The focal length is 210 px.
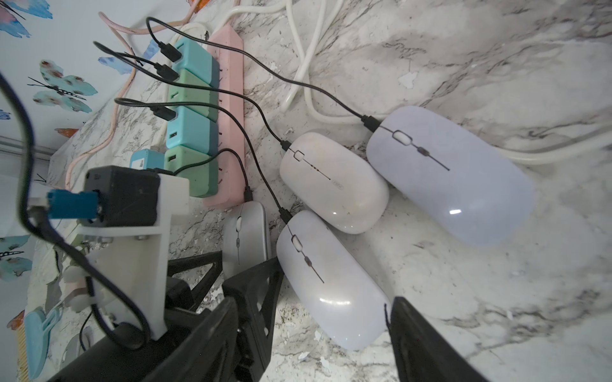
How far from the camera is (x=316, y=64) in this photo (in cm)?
23.9

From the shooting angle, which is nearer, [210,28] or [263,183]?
[263,183]

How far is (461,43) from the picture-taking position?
0.177 metres

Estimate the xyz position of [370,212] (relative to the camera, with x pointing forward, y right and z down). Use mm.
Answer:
(162, 48, 16)

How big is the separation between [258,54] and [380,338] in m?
0.324

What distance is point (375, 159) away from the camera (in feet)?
0.540

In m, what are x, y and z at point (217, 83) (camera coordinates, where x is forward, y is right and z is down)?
(0.261, -0.110, -0.121)

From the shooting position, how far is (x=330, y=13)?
0.240 m

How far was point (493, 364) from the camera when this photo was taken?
0.442 feet

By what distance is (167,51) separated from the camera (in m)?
0.219

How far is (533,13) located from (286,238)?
0.250 meters

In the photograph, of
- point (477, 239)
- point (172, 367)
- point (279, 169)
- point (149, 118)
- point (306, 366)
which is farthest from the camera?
point (149, 118)

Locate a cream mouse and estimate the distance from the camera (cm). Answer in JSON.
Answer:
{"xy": [331, 182], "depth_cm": 17.4}

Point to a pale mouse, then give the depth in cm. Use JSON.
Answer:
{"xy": [454, 174], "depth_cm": 14.2}

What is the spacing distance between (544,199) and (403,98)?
11.8cm

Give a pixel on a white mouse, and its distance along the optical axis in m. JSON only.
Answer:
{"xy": [324, 280], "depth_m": 0.166}

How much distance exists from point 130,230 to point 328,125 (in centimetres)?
17.7

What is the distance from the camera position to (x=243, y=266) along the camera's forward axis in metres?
0.202

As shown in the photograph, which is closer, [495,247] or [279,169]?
[495,247]

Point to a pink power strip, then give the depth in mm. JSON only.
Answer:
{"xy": [228, 99], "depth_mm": 255}

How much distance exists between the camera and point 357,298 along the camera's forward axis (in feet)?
0.507
